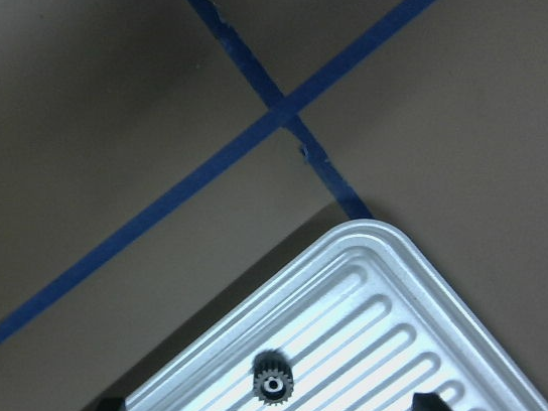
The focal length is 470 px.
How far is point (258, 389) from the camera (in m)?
0.241
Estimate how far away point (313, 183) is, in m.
0.238
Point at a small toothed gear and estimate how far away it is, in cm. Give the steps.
Pixel: (273, 374)
Endpoints: (274, 352), (274, 403)
Apparent size = 403 - 352 = 51 px
True size ≈ 2.6 cm
Distance = focal length · true size / apparent size = 470 · 2.6 / 51 = 24.0 cm
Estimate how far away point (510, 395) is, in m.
0.239
